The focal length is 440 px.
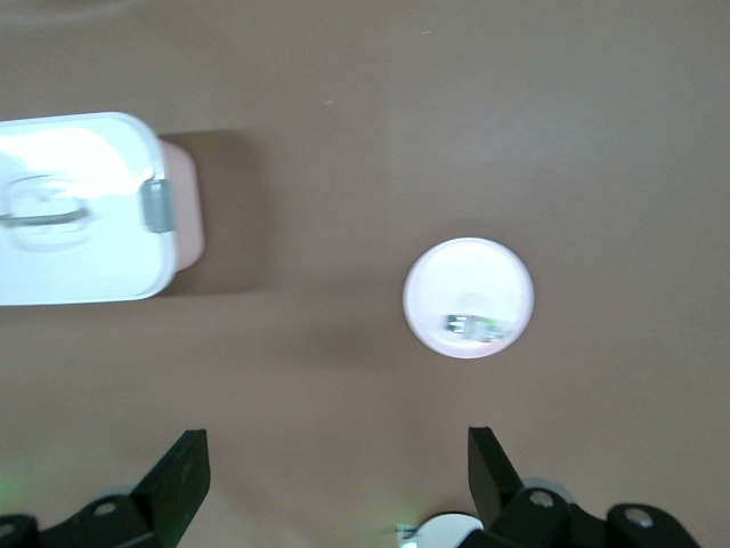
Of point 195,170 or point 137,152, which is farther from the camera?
point 195,170

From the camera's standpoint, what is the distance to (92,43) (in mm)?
677

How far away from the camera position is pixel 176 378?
762mm

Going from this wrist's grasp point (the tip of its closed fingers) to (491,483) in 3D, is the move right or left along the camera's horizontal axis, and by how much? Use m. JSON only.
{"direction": "right", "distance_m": 0.044}

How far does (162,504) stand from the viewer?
11.6cm

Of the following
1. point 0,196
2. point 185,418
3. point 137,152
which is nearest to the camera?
point 137,152

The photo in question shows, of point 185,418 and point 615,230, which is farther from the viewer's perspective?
point 185,418

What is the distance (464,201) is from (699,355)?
415 mm

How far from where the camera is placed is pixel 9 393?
2.663ft

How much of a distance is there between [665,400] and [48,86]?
42.51 inches

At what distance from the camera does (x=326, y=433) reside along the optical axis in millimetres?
744

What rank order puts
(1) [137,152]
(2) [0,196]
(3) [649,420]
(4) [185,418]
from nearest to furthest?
(1) [137,152] → (2) [0,196] → (3) [649,420] → (4) [185,418]

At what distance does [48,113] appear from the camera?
0.707 meters

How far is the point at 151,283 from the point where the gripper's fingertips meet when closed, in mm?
488

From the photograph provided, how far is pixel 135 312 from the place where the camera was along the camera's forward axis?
2.459 feet

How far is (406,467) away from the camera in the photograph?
2.417ft

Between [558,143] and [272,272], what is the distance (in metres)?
0.467

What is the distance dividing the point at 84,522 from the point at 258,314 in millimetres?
633

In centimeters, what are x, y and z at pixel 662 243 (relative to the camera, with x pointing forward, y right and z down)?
(62.5, 42.0, -4.6)

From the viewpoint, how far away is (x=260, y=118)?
2.183 ft

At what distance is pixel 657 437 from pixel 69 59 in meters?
1.089

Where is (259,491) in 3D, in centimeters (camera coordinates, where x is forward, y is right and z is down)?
(78.1, -19.3, 38.4)

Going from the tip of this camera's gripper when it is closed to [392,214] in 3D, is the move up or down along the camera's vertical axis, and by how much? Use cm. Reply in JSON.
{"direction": "up", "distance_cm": 15.3}

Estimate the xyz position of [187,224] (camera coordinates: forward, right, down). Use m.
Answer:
(0.637, -0.261, -0.074)

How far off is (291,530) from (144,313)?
18.28 inches

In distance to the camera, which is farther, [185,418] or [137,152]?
[185,418]

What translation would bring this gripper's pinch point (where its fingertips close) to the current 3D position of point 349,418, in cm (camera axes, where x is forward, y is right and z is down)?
(57.0, -1.9, 17.7)
